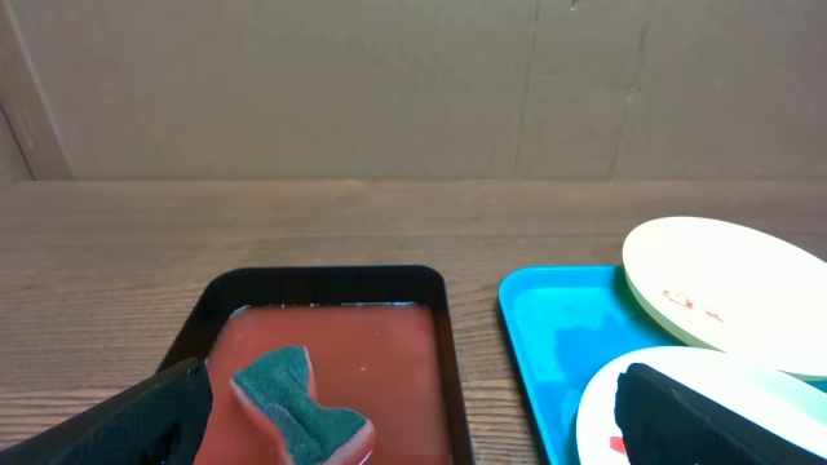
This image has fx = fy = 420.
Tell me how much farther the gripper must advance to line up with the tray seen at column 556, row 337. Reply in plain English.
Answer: The approach-axis offset between the TCP and the tray seen at column 556, row 337 is 193 mm.
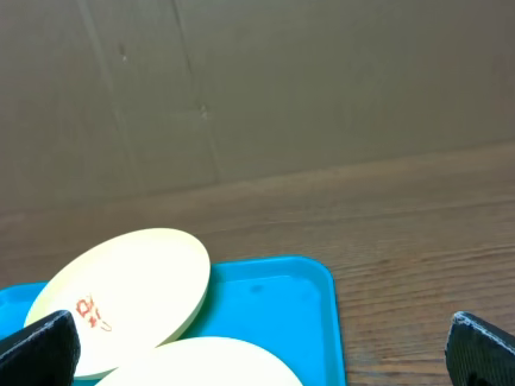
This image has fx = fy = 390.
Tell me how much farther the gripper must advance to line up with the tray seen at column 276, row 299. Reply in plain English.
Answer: The approach-axis offset between the TCP and the tray seen at column 276, row 299 is 220 mm.
